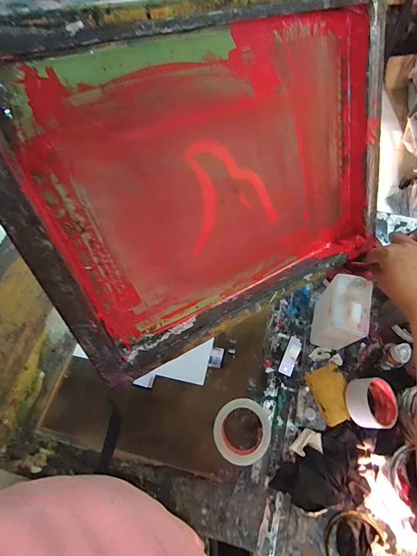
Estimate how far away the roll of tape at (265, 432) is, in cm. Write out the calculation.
Edges: (242, 398), (242, 466)
Physical span ≈ 13.2 cm
Span in pixels = 466 - 398 = 68 px
Focal length ≈ 300 px
Distance from the camera = focal length · physical span / span in pixels = 300 · 13.2 / 68 = 58.2 cm
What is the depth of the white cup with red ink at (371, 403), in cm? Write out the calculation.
Edges: (345, 403), (397, 403)
Physical span ≈ 9.6 cm
Span in pixels = 397 - 345 = 52 px
Distance from the camera = focal length · physical span / span in pixels = 300 · 9.6 / 52 = 55.4 cm
